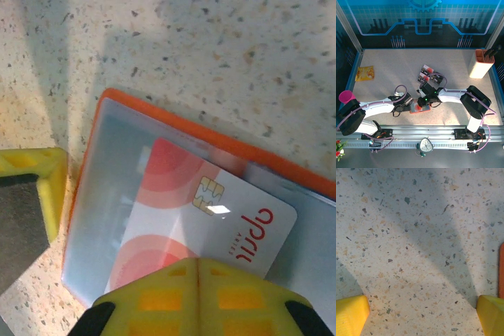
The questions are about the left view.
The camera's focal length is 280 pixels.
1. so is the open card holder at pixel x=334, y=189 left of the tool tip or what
no
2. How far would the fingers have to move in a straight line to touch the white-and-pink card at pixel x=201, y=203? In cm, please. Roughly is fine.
approx 2 centimetres
